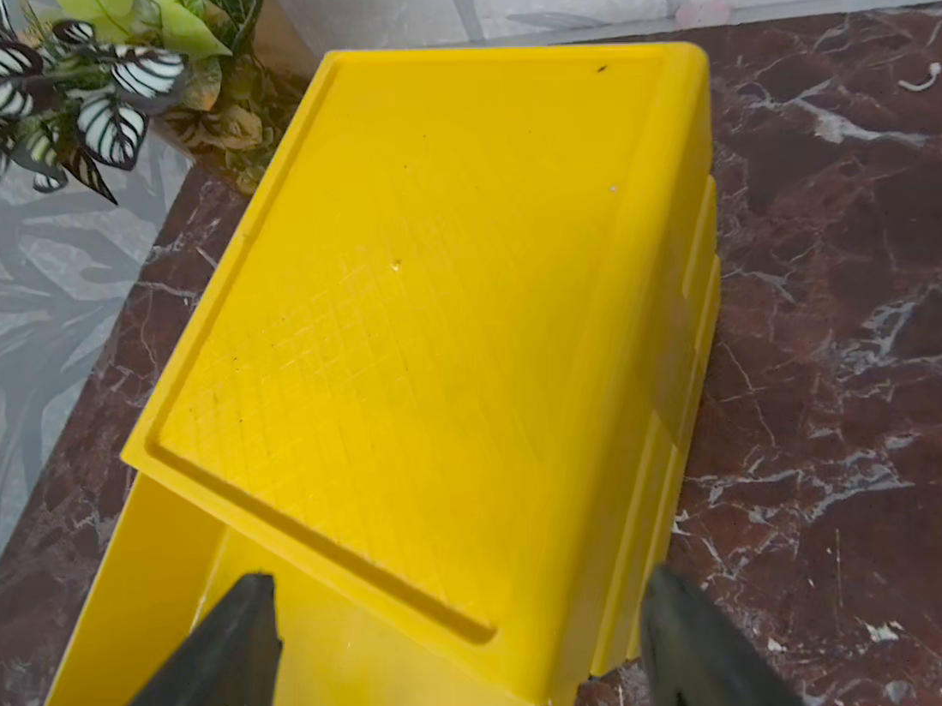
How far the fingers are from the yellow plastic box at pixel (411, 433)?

Approximately 0.098 meters.

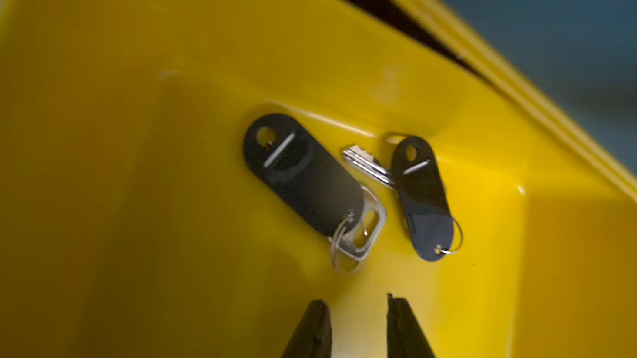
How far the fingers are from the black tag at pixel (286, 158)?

Approximately 0.054 meters.

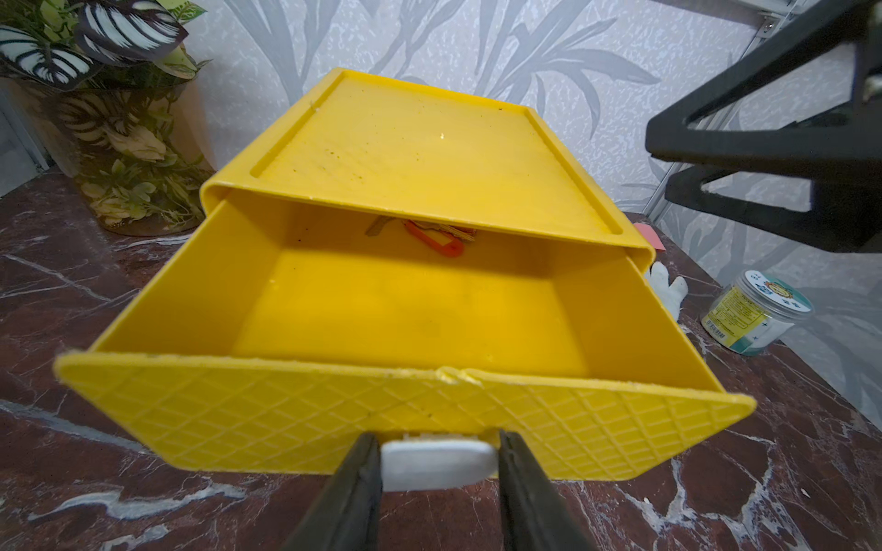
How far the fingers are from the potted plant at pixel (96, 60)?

Approximately 0.392 meters.

